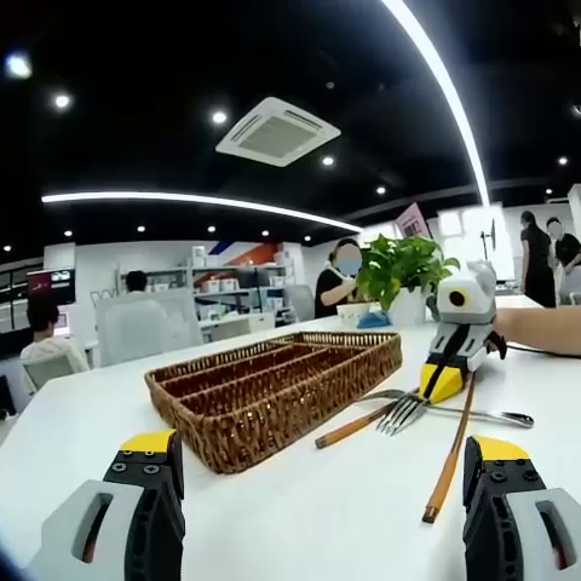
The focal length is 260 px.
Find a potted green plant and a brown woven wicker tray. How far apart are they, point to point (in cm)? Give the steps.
Potted green plant: pixel (400, 272), depth: about 75.2 cm
Brown woven wicker tray: pixel (233, 420), depth: about 17.0 cm
Gap in the image plane: about 35.7 cm
Depth gap = 75.2 - 17.0 = 58.2 cm
Distance = sqrt(gap in the image plane^2 + depth gap^2) = sqrt(35.7^2 + 58.2^2) = 68.3 cm
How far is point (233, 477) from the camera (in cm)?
16.4
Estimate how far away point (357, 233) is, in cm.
556.1
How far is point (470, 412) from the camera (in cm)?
20.9
